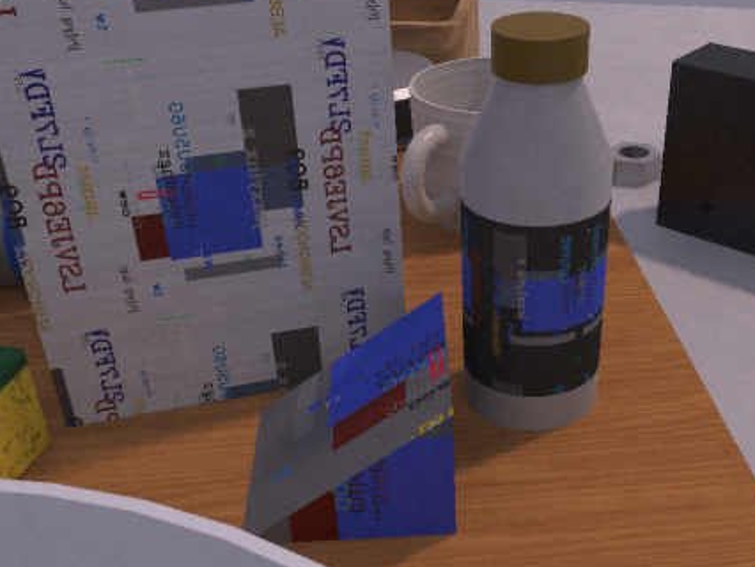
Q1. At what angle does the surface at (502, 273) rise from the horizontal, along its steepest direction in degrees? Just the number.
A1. 90

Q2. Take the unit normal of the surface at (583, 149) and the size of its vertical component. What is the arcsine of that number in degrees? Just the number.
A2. 24

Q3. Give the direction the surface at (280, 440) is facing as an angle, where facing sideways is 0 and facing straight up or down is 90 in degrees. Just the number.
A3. 55

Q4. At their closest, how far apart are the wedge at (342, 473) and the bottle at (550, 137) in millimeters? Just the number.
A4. 8

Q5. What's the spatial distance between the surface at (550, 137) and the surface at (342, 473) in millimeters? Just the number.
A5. 120

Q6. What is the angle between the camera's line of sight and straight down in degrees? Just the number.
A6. 61

